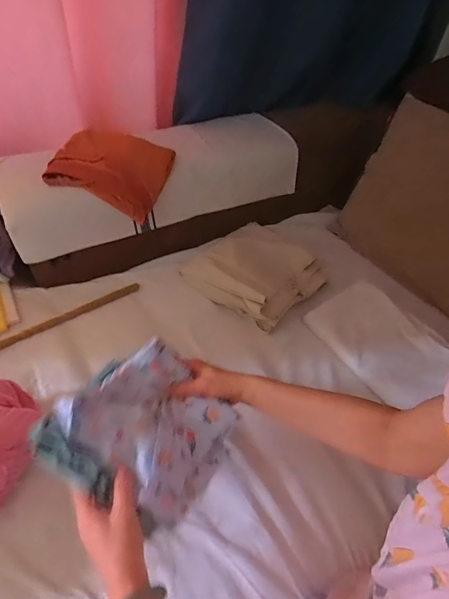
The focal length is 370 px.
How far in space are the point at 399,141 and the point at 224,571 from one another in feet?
3.322

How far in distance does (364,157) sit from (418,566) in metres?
1.324

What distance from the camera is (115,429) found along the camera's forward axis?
1.530 feet

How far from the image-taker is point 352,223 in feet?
3.859

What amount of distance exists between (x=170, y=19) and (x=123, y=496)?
929 mm

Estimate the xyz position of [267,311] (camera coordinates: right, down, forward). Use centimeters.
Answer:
(9.1, 2.6, 77.7)

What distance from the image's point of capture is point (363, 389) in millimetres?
755

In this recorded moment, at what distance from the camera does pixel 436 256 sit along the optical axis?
35.79 inches

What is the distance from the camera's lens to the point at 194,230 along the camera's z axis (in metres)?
0.885

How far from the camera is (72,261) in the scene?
0.790 m

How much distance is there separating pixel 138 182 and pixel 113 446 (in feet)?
1.768

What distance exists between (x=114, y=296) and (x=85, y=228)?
16.0cm

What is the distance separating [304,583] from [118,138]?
888 millimetres

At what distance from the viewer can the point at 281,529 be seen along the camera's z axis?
0.565 meters

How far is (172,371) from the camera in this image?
21.79 inches

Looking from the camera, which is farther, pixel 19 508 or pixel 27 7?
pixel 27 7

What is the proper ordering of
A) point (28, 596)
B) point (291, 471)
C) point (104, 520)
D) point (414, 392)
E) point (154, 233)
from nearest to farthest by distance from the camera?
point (104, 520) < point (28, 596) < point (291, 471) < point (414, 392) < point (154, 233)

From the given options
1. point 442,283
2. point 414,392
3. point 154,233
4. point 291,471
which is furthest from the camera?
point 442,283

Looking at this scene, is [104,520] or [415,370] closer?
[104,520]

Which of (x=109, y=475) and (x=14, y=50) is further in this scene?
(x=14, y=50)

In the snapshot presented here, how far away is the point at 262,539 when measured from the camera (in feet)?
1.799

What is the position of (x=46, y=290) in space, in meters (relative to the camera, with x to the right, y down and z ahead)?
(-0.372, -0.019, 0.765)

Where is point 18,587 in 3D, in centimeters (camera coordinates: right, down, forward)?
(-25.9, 36.2, 45.9)
